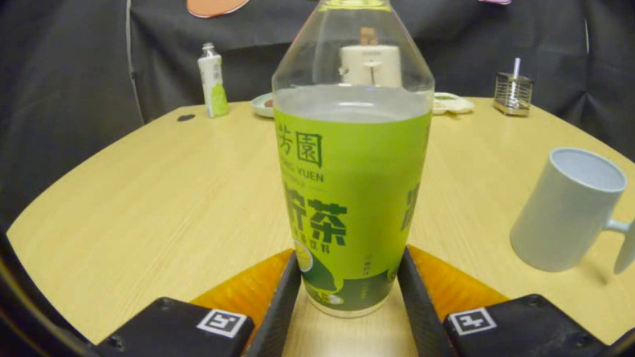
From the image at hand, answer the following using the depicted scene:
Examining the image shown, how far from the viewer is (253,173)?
33.0 centimetres

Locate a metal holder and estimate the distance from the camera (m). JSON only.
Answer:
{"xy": [514, 93], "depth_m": 0.437}

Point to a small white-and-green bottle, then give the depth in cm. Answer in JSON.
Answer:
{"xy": [213, 81], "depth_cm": 54.7}

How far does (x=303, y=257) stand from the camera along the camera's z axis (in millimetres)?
120

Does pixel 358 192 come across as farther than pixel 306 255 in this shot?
No

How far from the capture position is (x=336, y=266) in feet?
0.358

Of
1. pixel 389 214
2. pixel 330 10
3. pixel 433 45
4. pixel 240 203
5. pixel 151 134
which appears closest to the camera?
pixel 330 10

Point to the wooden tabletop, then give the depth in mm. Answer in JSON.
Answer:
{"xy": [168, 208], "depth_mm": 265}

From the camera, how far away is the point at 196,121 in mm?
586

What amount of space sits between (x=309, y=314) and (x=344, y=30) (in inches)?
7.05

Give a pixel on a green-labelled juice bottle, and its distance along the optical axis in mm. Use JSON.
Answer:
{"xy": [352, 176], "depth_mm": 84}

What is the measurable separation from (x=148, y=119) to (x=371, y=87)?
3.370ft

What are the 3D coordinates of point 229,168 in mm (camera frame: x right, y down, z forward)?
(-123, -13, 344)

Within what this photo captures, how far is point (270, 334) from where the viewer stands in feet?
0.265

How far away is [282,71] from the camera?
0.081 m

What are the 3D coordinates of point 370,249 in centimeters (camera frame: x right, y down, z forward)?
(2.1, 3.4, 10.2)

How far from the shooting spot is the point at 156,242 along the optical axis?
0.212 metres

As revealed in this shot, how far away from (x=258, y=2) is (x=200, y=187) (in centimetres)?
70.9

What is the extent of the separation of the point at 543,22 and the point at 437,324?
108.4cm

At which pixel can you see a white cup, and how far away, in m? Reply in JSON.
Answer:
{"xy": [565, 212], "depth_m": 0.109}

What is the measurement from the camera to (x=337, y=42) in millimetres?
70
